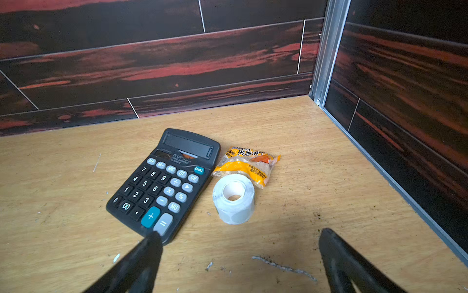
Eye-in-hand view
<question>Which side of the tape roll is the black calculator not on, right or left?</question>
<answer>right</answer>
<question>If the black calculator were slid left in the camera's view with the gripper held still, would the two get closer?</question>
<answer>no</answer>
